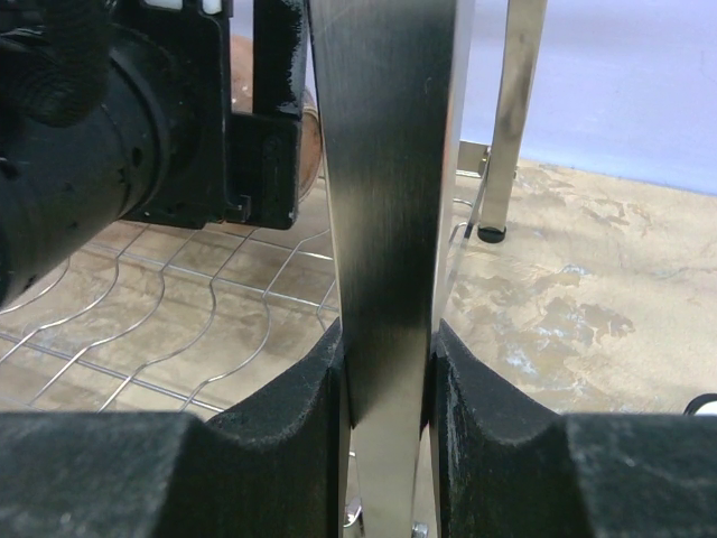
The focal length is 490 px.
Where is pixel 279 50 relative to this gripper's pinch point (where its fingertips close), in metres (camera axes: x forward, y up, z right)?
(0.040, 0.101, -0.040)

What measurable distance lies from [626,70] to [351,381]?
434 mm

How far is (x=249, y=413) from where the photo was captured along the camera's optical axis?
0.261 feet

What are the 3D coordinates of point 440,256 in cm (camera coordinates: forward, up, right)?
(8.2, 0.2, 1.4)

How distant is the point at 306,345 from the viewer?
0.335 meters

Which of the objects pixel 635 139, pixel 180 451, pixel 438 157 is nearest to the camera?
pixel 180 451

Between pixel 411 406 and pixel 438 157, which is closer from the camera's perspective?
pixel 438 157

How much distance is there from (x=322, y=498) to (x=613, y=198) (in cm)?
43.2

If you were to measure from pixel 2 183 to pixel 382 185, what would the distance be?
2.99 inches

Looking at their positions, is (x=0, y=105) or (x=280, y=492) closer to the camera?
(x=280, y=492)

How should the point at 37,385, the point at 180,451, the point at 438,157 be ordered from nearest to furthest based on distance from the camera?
the point at 180,451
the point at 438,157
the point at 37,385

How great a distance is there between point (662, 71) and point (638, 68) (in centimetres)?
2.0

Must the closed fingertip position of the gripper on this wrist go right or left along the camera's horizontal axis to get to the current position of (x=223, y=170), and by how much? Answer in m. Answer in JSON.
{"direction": "left", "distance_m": 0.062}

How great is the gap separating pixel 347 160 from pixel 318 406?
0.133 feet

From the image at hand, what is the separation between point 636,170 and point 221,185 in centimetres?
42.9

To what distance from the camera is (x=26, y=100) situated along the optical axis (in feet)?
0.345

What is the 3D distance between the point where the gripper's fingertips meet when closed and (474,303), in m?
0.215

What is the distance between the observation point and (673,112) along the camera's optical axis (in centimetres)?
41.8

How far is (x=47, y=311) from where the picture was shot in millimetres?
375

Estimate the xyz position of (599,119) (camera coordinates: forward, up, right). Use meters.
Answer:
(0.452, 0.144, 0.232)

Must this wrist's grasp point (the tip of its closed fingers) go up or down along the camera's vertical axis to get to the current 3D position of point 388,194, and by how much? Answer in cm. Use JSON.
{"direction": "up", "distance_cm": 2.9}

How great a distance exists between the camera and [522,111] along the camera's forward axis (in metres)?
0.313

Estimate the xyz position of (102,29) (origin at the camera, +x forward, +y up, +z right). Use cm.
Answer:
(10.9, 5.1, -5.5)

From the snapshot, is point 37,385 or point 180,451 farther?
point 37,385

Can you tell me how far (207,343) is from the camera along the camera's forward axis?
1.126 feet

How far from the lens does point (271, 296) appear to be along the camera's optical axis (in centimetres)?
37.0

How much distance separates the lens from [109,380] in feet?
1.073
